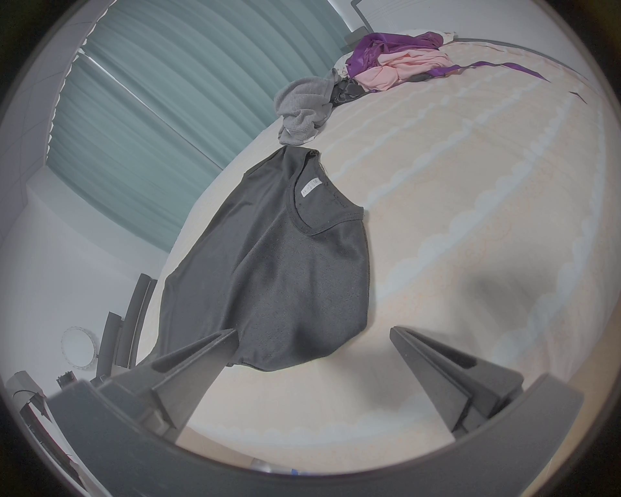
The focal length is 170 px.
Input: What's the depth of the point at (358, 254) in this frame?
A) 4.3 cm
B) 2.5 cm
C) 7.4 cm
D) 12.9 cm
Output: D
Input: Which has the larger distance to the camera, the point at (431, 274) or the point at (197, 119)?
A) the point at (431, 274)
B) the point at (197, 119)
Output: B
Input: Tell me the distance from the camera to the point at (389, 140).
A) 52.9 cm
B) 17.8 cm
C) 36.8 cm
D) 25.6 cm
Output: B
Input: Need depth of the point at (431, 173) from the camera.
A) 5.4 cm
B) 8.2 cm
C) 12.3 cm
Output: C
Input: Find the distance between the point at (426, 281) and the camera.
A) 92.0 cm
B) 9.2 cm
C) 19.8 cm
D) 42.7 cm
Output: B
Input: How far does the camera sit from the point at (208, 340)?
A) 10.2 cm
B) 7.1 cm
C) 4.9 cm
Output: B
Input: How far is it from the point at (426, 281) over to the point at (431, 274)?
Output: 0.6 cm.
